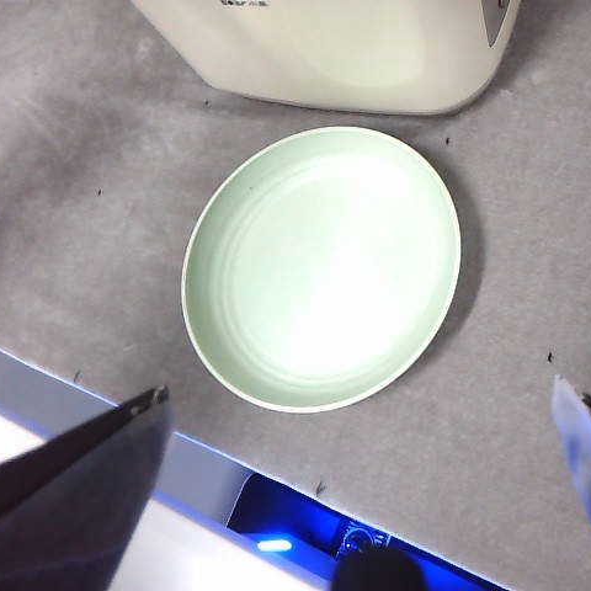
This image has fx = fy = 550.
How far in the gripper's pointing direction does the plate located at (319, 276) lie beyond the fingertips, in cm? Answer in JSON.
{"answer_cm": 24.6}
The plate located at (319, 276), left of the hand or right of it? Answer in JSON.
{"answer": "left"}
